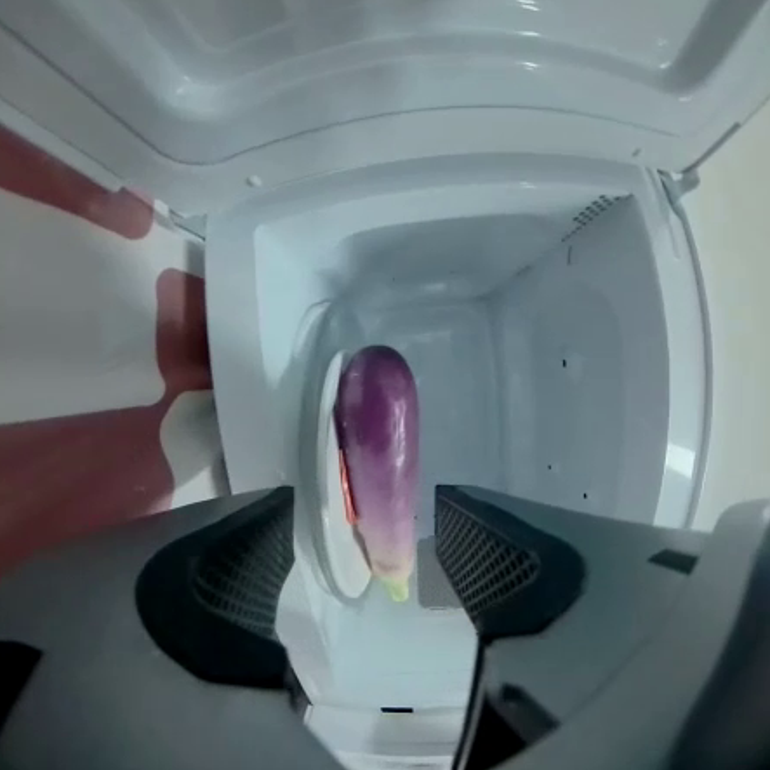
Input: Before the grasp: does the purple eggplant fit within a 2 inches grip aperture?
Output: Yes.
